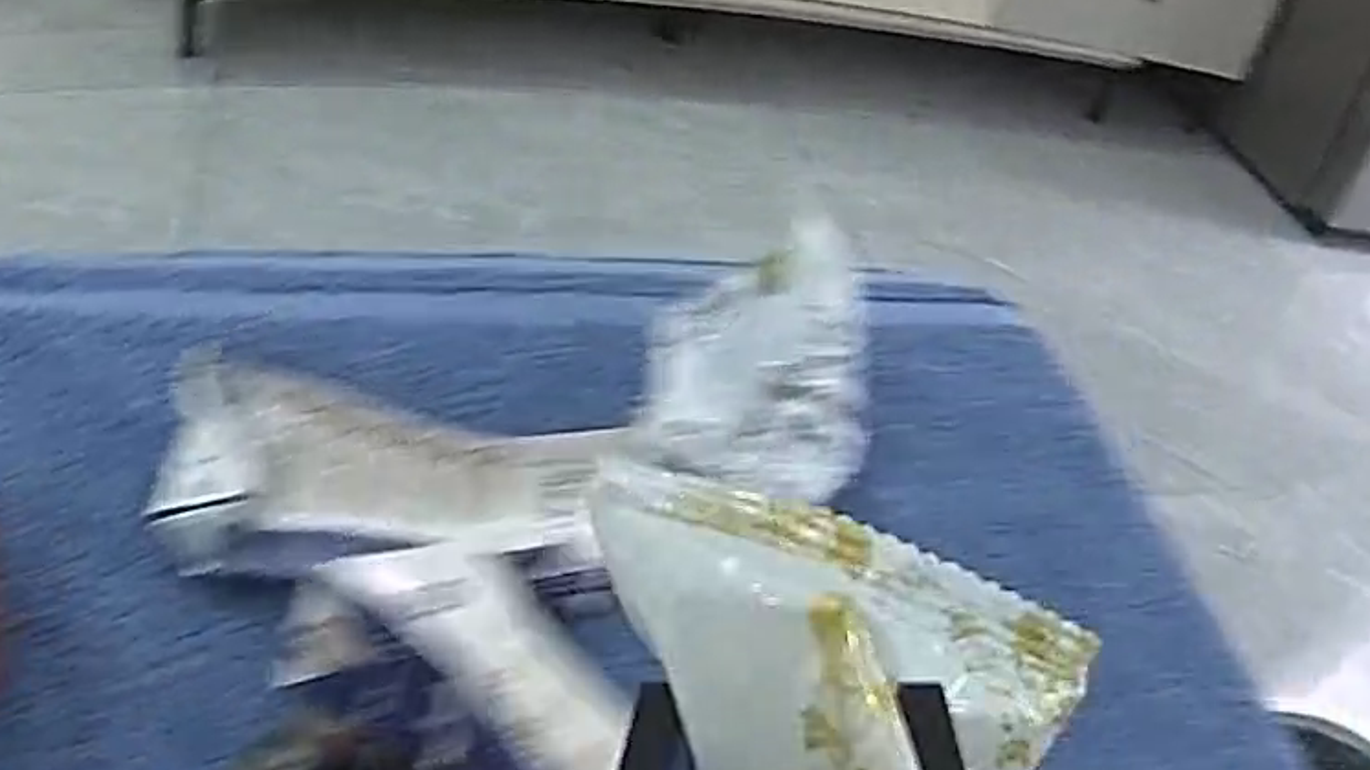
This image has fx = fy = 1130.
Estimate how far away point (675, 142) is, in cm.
148.0
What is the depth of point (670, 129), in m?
1.50
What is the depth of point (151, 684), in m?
0.25
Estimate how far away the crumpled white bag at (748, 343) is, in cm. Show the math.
Physical span ≈ 7.1 cm
Edges: (653, 321), (864, 370)
Span in pixels = √((864 − 653)² + (370 − 321)²) = 217 px
Depth = focal length × physical span ÷ span in pixels = 1130 × 7.1 ÷ 217 = 37.0 cm
